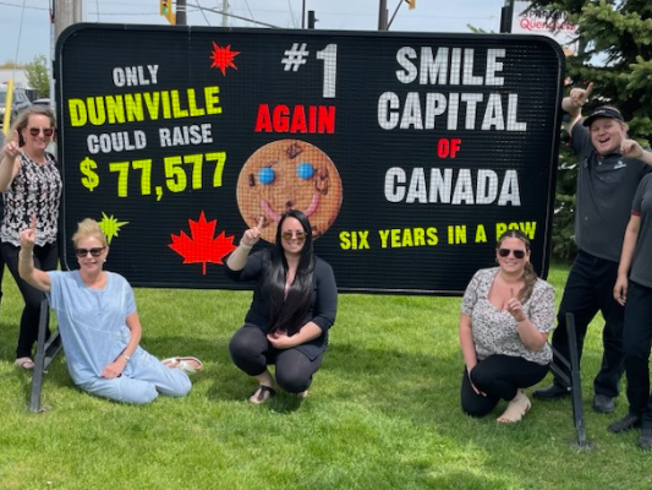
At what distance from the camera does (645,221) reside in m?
4.05

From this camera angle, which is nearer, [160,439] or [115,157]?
[160,439]

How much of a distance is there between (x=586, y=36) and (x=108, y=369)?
673 cm

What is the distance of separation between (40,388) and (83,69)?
1.92 meters

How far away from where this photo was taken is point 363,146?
4828 mm

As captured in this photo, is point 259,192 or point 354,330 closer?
point 259,192

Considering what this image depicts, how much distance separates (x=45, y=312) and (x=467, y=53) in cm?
296

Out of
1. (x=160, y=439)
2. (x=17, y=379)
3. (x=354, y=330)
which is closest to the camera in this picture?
(x=160, y=439)

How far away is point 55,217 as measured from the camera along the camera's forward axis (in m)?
4.87

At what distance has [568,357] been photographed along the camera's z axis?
496 centimetres

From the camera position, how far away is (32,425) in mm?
4077

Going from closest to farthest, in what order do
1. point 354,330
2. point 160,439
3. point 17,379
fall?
point 160,439, point 17,379, point 354,330

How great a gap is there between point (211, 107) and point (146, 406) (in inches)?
72.4

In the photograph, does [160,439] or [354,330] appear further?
[354,330]

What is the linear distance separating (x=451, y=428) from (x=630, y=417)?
1019mm

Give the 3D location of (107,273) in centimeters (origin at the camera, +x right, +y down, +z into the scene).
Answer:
(-133, 18, 469)

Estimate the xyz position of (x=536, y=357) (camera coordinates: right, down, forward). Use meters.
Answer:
(1.20, 0.64, 4.40)

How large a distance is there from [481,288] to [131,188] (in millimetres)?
2248

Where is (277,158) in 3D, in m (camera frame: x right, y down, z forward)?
(-0.31, -0.54, 4.84)

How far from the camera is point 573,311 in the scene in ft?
15.7

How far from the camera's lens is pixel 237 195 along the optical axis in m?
4.87

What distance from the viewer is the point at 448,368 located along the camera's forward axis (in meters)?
5.50

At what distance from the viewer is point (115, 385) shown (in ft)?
14.5
